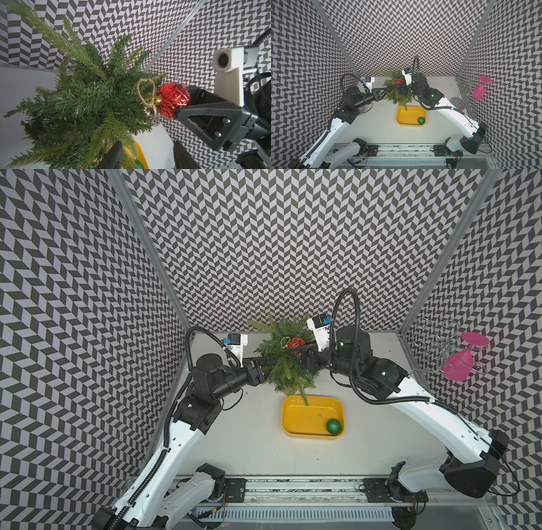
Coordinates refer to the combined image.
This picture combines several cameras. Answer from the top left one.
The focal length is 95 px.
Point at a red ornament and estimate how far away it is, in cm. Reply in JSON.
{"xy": [170, 101], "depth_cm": 13.1}
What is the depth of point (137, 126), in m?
0.197
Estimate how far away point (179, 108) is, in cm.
12.9
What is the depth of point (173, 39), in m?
0.736
